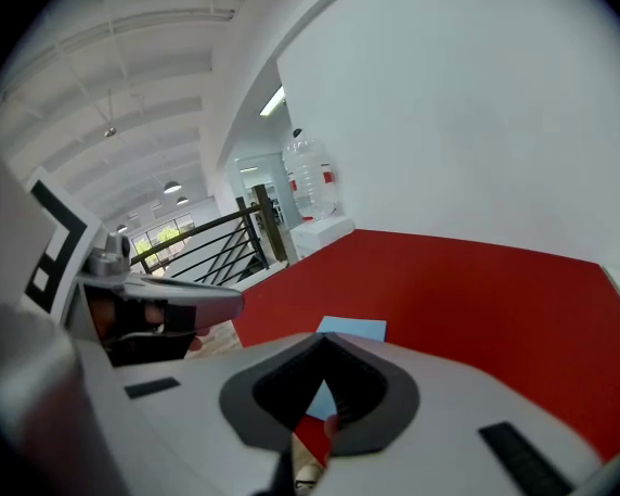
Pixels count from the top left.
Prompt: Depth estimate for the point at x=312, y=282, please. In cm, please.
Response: The camera is 56.4 cm from the point at x=312, y=282.

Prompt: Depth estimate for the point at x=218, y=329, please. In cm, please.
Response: The camera is 173.0 cm from the point at x=218, y=329.

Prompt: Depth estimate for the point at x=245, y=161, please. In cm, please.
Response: The camera is 457.4 cm from the point at x=245, y=161.

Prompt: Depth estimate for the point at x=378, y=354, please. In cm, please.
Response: The camera is 6.8 cm from the point at x=378, y=354.

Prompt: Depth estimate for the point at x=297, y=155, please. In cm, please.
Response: The camera is 80.8 cm from the point at x=297, y=155.

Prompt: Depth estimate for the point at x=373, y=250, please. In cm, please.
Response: The camera is 66.3 cm from the point at x=373, y=250.

